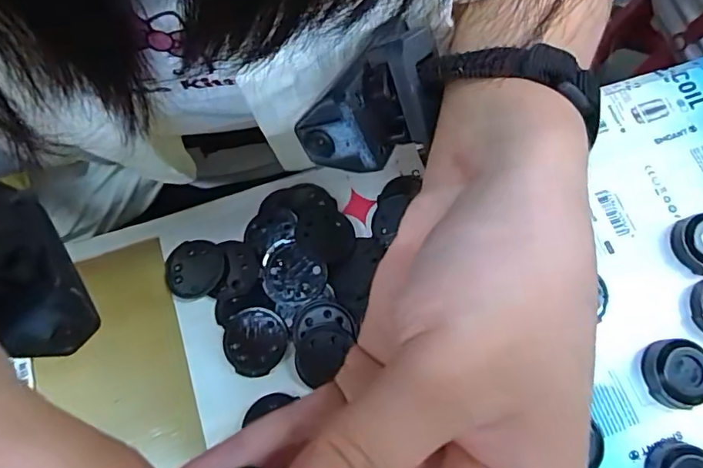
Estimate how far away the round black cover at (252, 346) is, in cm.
24.2
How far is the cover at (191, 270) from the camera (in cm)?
25.2
